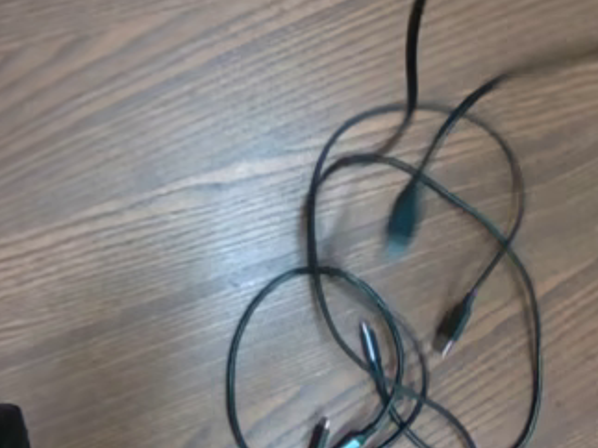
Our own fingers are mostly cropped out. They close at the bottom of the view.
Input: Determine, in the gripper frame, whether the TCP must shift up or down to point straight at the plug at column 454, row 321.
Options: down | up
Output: down
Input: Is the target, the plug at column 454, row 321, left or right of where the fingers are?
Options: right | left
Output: right
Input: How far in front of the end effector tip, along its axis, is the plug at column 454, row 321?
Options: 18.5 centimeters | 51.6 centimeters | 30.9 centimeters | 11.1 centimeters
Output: 30.9 centimeters
